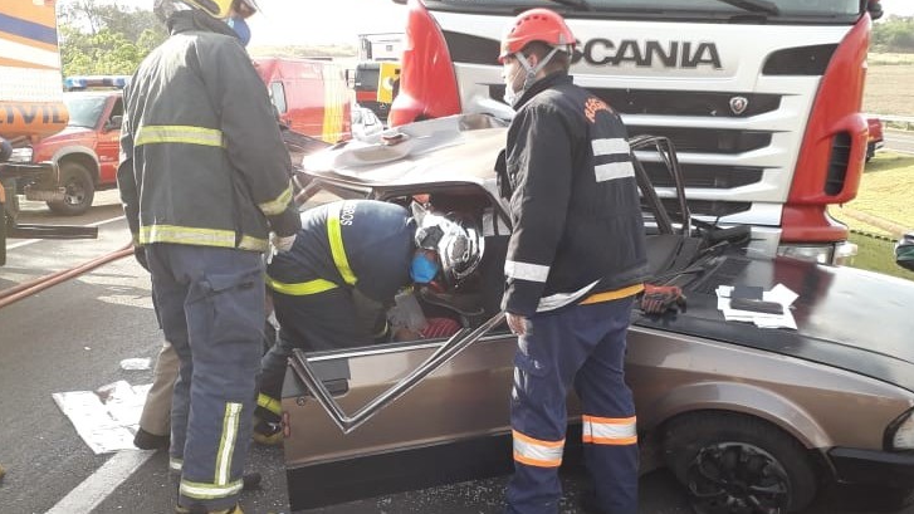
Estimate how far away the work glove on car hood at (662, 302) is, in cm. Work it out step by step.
Opposite edges: (639, 302), (686, 302)
Actual size ≈ 17.3 cm
Size in the image = 686 − 639 = 47 px
Focal length ≈ 780 px
Depth = focal length × actual size ÷ size in the image = 780 × 17.3 ÷ 47 = 287.1 cm
